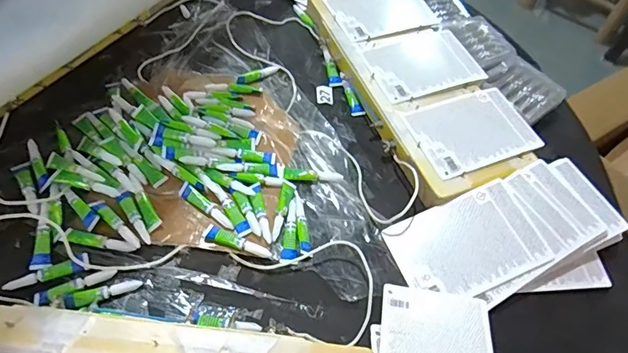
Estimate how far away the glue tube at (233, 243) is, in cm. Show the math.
Opposite edges: (203, 231), (272, 254)
True size ≈ 8.4 cm
Size in pixels = √((272 - 203)² + (254 - 231)²) = 73 px
Focal length ≈ 440 px
Depth = focal length · true size / size in pixels = 440 · 8.4 / 73 = 50.6 cm
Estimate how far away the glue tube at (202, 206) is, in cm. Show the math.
Opposite edges: (180, 187), (234, 228)
True size ≈ 8.0 cm
Size in pixels = √((234 - 180)² + (228 - 187)²) = 68 px
Depth = focal length · true size / size in pixels = 440 · 8.0 / 68 = 51.8 cm
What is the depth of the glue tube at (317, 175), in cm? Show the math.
Opposite edges: (283, 173), (342, 180)
True size ≈ 7.8 cm
Size in pixels = √((342 - 283)² + (180 - 173)²) = 59 px
Depth = focal length · true size / size in pixels = 440 · 7.8 / 59 = 58.2 cm
